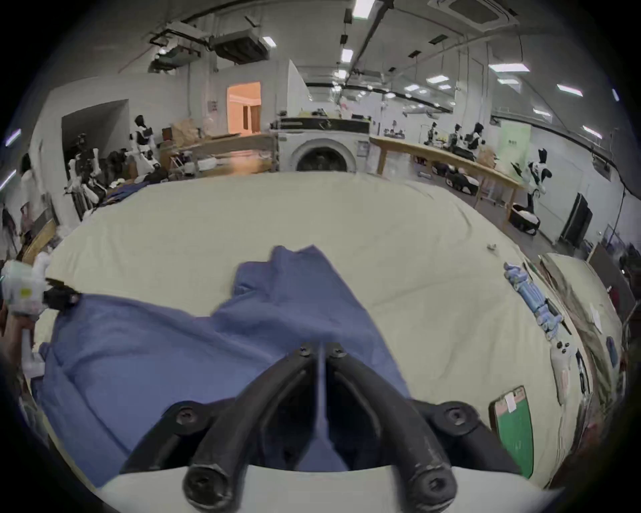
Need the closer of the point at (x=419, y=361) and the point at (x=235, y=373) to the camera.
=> the point at (x=235, y=373)
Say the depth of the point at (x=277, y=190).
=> 56.6cm
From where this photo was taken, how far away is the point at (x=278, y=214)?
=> 42.8cm
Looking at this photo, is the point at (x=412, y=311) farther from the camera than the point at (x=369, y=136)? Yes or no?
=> no
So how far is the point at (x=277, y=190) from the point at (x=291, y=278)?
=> 41.8cm
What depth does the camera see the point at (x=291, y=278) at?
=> 23.5cm
